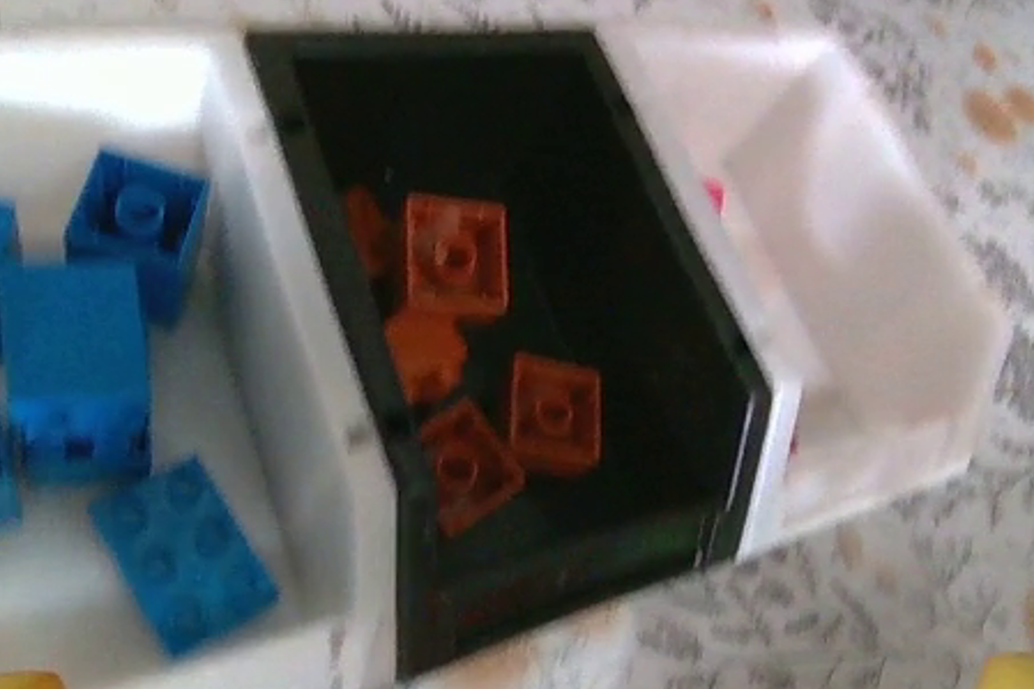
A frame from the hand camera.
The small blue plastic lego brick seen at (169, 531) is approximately 3.0cm in width.
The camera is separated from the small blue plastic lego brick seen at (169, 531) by 24.1cm.
